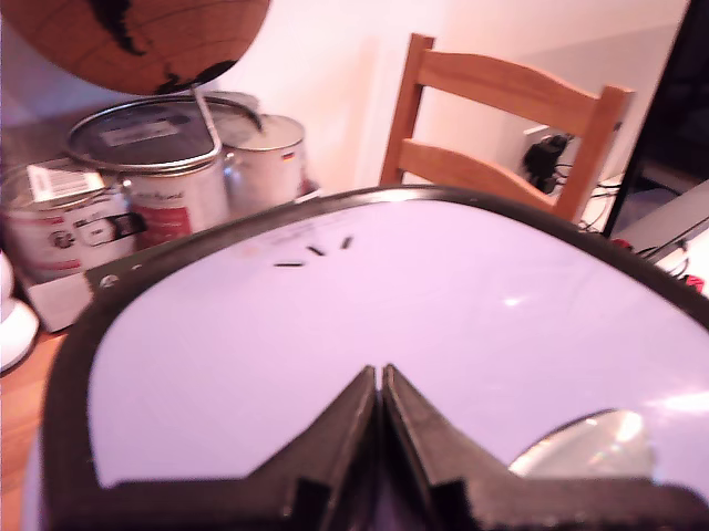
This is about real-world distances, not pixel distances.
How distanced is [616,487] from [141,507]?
52 mm

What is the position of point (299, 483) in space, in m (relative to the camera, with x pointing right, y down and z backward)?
(-0.007, 0.026, -0.059)

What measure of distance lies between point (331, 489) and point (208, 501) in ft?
0.08

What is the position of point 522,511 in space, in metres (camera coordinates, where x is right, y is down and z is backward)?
(0.017, 0.026, -0.052)

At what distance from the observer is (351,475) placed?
8.8 cm

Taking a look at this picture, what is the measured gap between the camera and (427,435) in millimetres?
92

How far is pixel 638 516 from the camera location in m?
0.05

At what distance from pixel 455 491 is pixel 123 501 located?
0.04 meters

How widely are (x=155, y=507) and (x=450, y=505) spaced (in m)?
0.04

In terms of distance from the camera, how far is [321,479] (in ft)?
0.26

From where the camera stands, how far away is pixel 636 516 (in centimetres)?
5.1

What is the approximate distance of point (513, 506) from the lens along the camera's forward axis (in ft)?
0.17

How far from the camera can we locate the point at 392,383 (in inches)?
4.60

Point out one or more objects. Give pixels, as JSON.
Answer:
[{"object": "globe", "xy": [134, 38]}, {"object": "rim stand metal tins", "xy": [167, 167]}, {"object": "wooden chair", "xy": [499, 111]}]

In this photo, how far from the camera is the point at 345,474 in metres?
0.08
